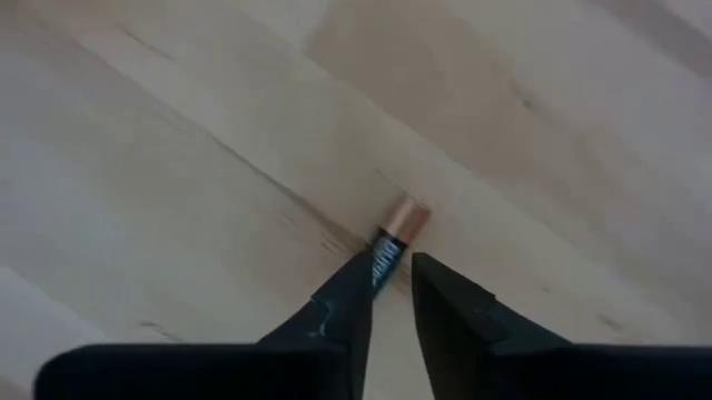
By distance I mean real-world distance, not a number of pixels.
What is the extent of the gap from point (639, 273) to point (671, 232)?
0.79 inches

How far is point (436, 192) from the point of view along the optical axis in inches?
5.60

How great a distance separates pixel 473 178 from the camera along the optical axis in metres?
0.141

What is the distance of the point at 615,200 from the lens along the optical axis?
140 mm

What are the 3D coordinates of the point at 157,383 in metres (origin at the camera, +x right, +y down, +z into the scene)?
(-0.020, 0.018, 0.036)

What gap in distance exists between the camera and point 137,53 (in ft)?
0.465

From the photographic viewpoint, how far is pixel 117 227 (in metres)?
0.148

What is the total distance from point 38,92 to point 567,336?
0.773 ft

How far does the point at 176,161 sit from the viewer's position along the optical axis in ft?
0.475

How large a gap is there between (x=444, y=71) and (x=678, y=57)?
8.8 cm

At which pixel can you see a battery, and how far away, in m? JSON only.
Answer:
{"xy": [397, 236], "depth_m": 0.136}

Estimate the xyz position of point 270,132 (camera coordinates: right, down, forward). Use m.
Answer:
(-0.035, -0.028, 0.143)

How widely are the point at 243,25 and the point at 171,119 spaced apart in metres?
0.047

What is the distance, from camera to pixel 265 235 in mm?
146

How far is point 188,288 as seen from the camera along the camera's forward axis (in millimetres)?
149
